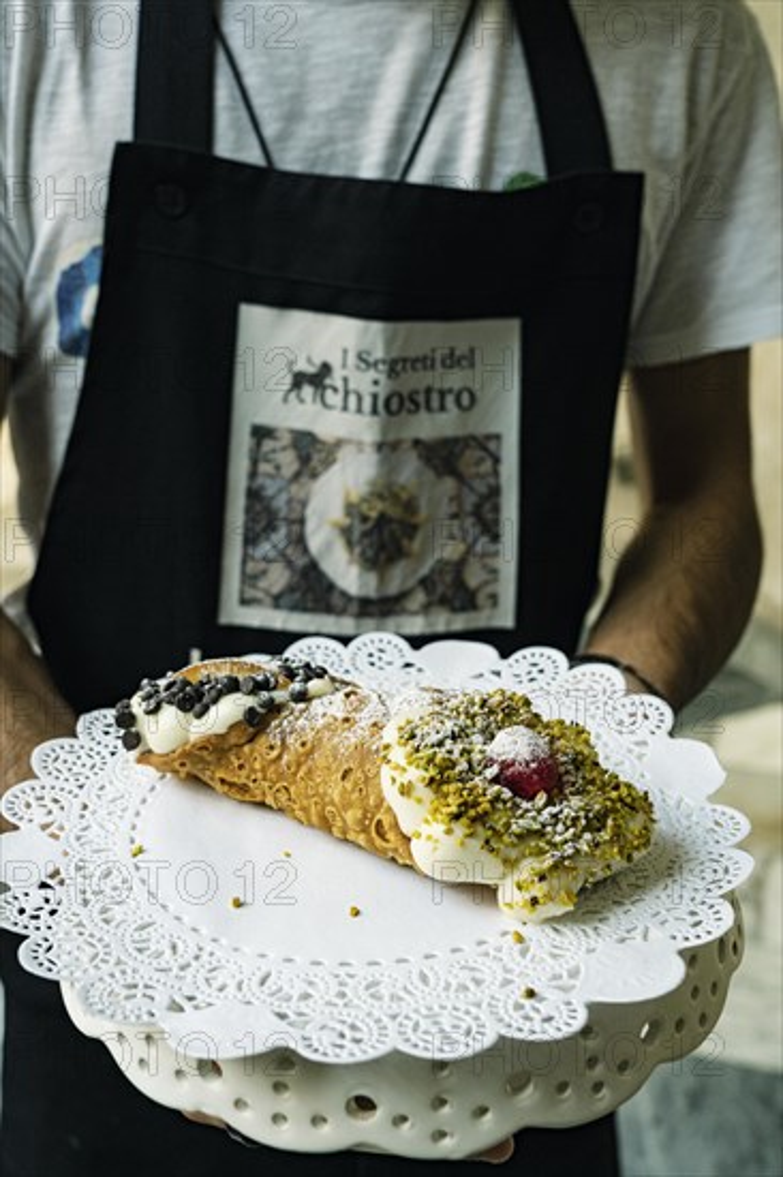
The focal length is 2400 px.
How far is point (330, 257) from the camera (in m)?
1.102
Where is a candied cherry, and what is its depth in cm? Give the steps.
Position in the image: (525, 762)
Opposite edges: (499, 732), (548, 792)
Span in the image = sqrt((548 - 499)**2 + (792 - 732)**2) = 77 px
Physical span ~ 2.9 cm
Distance = focal length * physical span / span in the image = 2400 * 2.9 / 77 = 90.4 cm
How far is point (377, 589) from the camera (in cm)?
113.1
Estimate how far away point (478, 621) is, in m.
1.149
